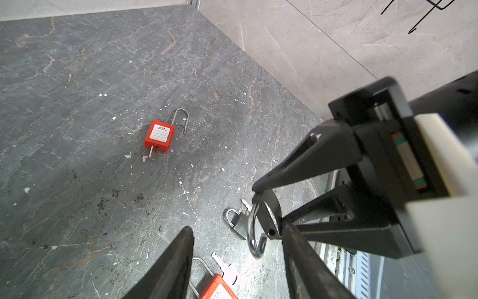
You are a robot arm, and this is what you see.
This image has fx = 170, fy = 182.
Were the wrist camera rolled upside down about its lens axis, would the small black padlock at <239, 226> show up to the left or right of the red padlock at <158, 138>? left
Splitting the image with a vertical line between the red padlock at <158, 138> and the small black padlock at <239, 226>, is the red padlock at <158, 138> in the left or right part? left
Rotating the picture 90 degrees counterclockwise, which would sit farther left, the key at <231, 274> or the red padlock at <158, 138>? the red padlock
